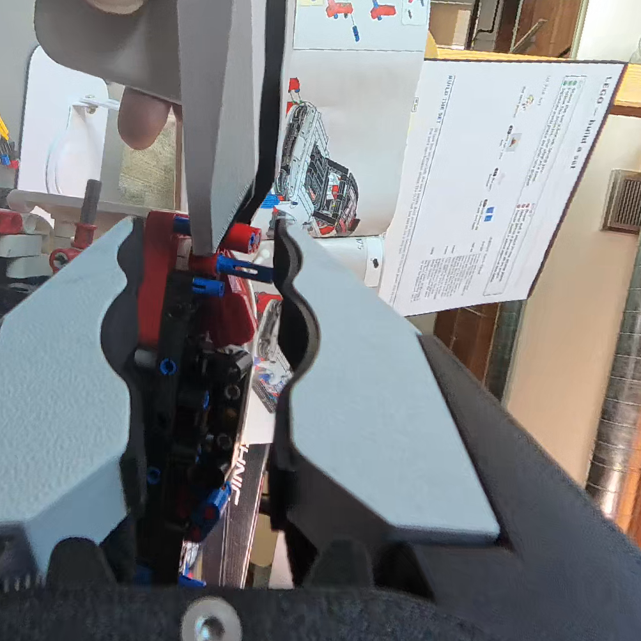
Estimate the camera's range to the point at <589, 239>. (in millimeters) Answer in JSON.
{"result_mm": 3953}
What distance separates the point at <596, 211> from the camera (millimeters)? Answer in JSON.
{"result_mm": 3924}
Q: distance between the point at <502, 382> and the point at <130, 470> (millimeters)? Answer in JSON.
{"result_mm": 4358}
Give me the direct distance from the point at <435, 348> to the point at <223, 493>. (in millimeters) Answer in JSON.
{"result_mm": 99}
